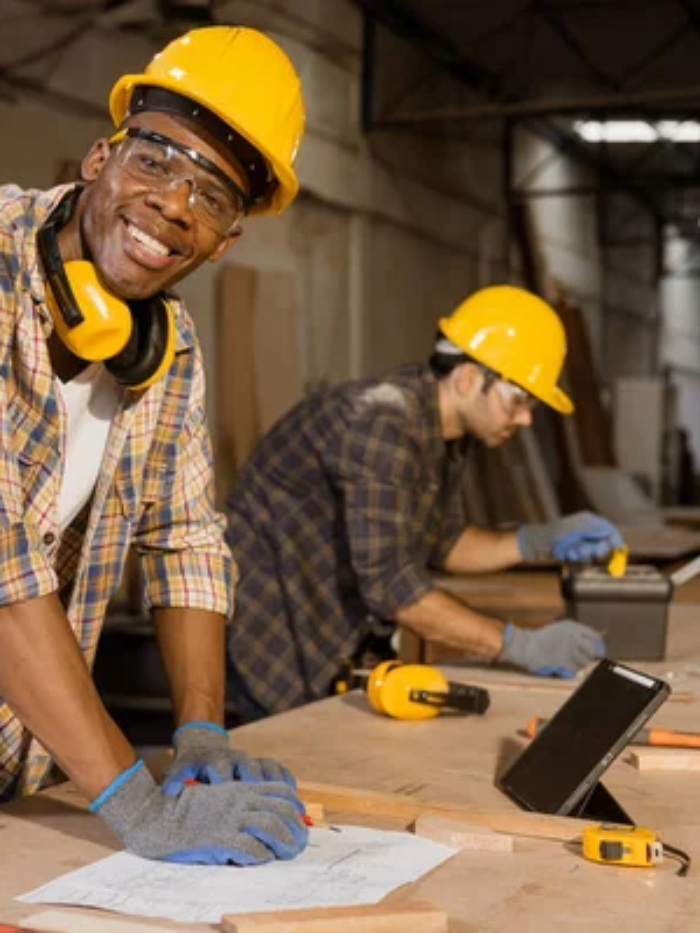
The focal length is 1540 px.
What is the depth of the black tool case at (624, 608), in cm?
332.0
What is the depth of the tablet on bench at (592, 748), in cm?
202.5
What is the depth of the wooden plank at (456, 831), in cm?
178.4
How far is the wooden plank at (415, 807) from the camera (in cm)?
192.0
